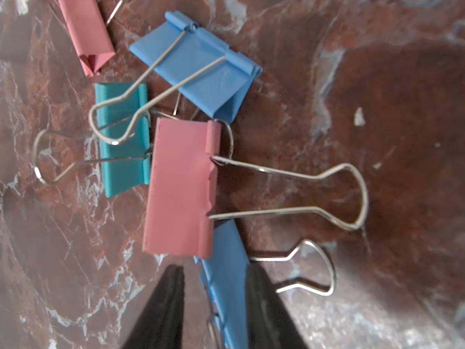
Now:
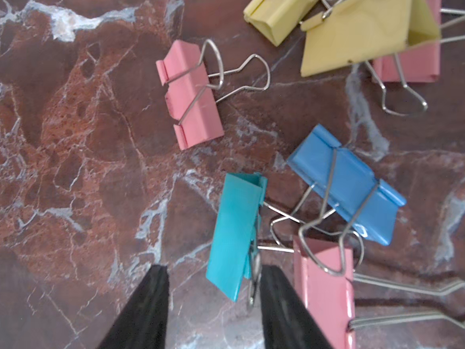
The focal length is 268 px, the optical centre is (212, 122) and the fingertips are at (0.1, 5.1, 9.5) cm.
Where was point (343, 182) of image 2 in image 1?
[185, 64]
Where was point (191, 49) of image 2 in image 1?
out of view
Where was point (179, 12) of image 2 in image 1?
out of view
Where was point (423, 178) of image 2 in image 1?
[287, 36]
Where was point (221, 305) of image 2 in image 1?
[141, 213]
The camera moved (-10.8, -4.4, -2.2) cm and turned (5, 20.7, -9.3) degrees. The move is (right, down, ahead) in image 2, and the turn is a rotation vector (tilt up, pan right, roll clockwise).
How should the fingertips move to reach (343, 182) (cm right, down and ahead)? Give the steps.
In image 1: (185, 64)
Lens distortion: small
With the camera's turn undone = (185, 64) rotated by (-5, -20.7, 9.3) degrees = (90, 71)
Parallax in x = 90 - 343 = -253 px
Pixels from centre = 90 - 212 = -122 px
Depth = (focal length * move right - pixels from centre * move ahead) / parallax = (268 * (-10.8) - (-122) * (-2.2)) / (-253) = (-2894.4 - 268.4) / (-253) = -3162.8 / (-253) = 12.5 cm
Right of the camera: about 6.1 cm
Down from the camera: about 2.6 cm
From the fingertips = (right, down, depth) - fingertips = (6.1, 2.6, 12.5) - (0.1, 5.1, 9.5) = (6.0, -2.5, 3.0) cm
Between the fingers? no
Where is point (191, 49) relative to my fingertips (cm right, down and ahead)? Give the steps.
In image 1: out of view, so can't triangulate
Depth: about 14.5 cm
Right of the camera: about -1.1 cm
Down from the camera: about -3.6 cm
From the fingertips = (right, down, depth) - fingertips = (-1.1, -3.6, 14.5) - (0.1, 5.1, 9.5) = (-1.2, -8.7, 5.0) cm
Between the fingers? no
